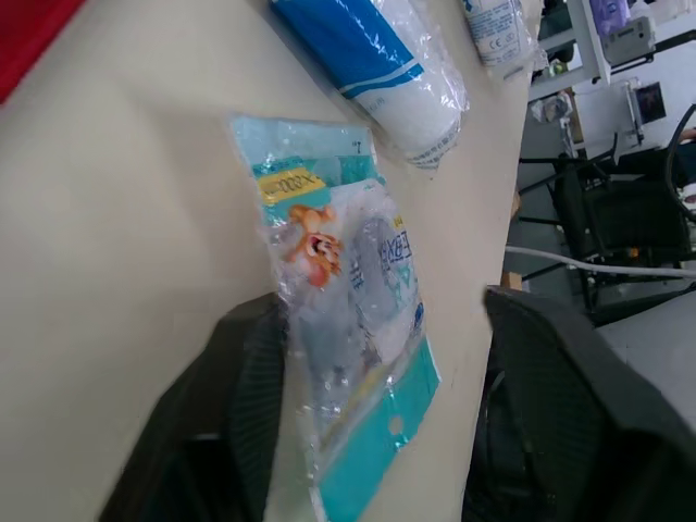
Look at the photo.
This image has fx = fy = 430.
What distance is there between point (457, 462) and point (344, 92) (centimeters)? Tell me briefly.
15.4 centimeters
What depth does the camera see point (496, 214) at (centimeters)? Tell me briefly.
Roughly 25.8 centimeters.
distance from camera to point (457, 462) (centimeters)? Tell me briefly.
I'd estimate 17.9 centimeters.
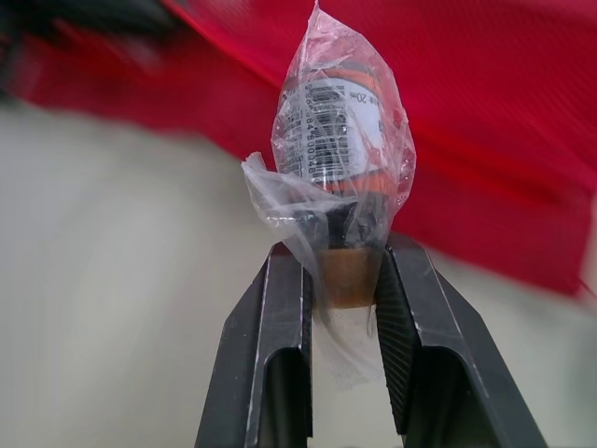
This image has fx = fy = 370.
What distance is there between point (347, 200) and the wrapped bottle at (340, 140) (centimeters)? Tell me briefly.
1.5 centimeters
What depth does the camera see point (312, 58) at (centimeters)? Tell me briefly.
Roughly 9.7 centimeters.
distance from camera to point (137, 124) (centimeters)? Tell me briefly.
I'd estimate 23.0 centimeters.
